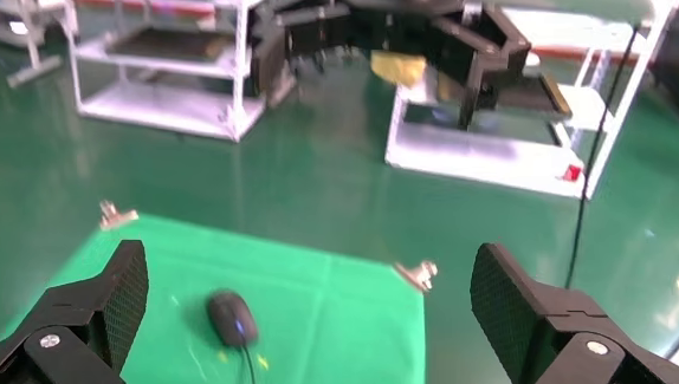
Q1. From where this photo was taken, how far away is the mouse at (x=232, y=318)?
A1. 68 centimeters

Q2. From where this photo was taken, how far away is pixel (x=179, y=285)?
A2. 75 centimeters

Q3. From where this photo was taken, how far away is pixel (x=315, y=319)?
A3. 73 centimeters

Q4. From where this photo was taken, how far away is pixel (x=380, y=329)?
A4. 74 centimeters

